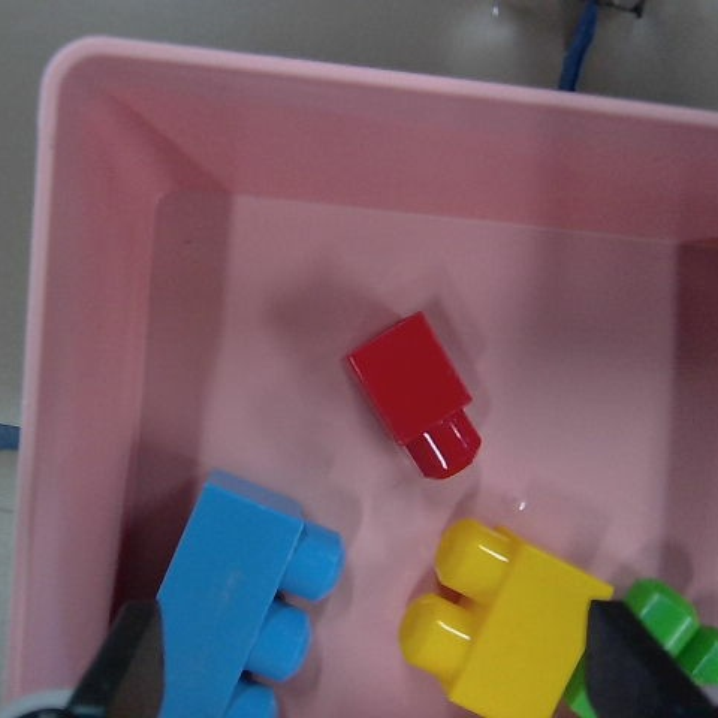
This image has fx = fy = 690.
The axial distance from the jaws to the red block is 11.6 cm.
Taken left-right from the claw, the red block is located 2.1 cm right.
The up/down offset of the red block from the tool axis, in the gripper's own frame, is 3.3 cm up.
